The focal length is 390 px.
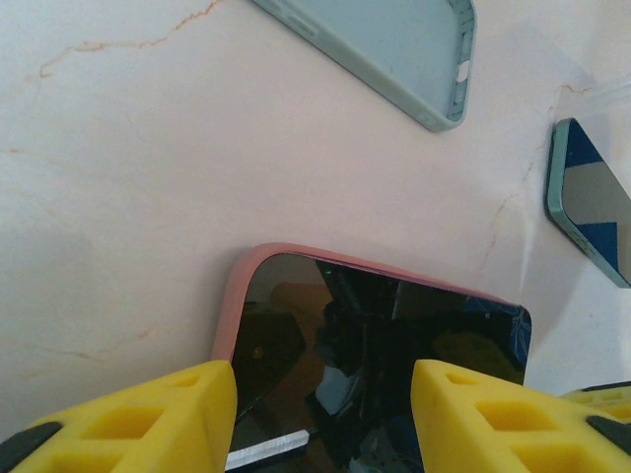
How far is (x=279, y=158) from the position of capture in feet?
0.405

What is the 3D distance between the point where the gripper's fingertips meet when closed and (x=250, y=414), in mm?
26

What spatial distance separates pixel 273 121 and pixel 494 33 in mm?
164

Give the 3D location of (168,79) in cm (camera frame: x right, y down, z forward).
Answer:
(-4.0, -4.2, 10.4)

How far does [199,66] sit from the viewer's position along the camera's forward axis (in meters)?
0.110

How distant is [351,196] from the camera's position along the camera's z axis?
14.0 cm

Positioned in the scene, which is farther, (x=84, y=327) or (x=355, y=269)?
(x=355, y=269)

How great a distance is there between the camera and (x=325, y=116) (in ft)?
0.447

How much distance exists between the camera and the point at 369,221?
0.475 ft

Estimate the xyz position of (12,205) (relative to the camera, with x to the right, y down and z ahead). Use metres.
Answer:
(-0.065, -0.007, 0.082)

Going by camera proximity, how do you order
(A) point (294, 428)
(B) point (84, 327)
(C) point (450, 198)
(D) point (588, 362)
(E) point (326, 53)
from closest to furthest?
(B) point (84, 327)
(A) point (294, 428)
(E) point (326, 53)
(C) point (450, 198)
(D) point (588, 362)

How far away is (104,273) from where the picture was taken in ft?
0.301

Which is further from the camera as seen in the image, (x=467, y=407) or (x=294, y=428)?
(x=294, y=428)

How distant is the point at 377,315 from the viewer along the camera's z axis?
13.4 centimetres

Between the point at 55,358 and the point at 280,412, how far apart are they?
5.9cm

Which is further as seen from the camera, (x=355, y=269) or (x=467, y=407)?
(x=355, y=269)

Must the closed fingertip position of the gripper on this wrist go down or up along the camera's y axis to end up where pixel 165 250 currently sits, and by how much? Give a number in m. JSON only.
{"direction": "up", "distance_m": 0.031}

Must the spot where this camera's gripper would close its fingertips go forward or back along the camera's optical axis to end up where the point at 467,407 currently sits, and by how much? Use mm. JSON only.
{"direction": "back", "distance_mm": 26}

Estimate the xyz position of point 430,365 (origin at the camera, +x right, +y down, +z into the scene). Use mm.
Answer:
(25, 29, 86)

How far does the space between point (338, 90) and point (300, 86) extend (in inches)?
0.67

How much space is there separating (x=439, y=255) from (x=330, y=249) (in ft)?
0.198

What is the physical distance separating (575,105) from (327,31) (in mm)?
235

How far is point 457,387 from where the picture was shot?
0.074 meters

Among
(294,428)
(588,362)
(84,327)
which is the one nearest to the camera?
(84,327)

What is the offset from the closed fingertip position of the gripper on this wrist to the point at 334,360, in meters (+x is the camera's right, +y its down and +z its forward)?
(0.004, 0.004, 0.029)

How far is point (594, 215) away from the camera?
256mm

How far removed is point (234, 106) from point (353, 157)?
0.048 meters
